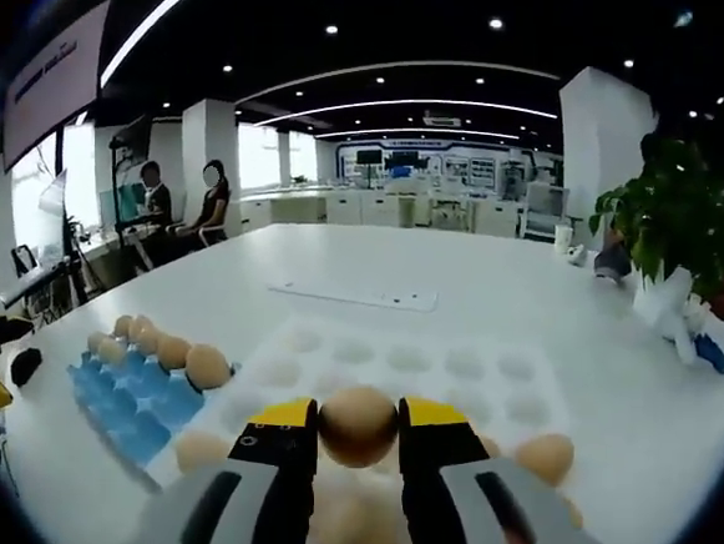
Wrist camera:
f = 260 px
Please tell me the depth of the white tray @ (454, 366) as seen from the camera.
0.223 m
Camera distance of the smooth brown egg @ (358, 423)?
0.095 m
Distance between the smooth brown egg @ (358, 423) and the white tray @ (454, 366) please
0.157 m
Along the viewing direction, how far away is the spot at pixel (216, 190)?
2.110 m
Would you say the spot at pixel (269, 348) sits under 0.5 m away from the camera? Yes or no?
yes
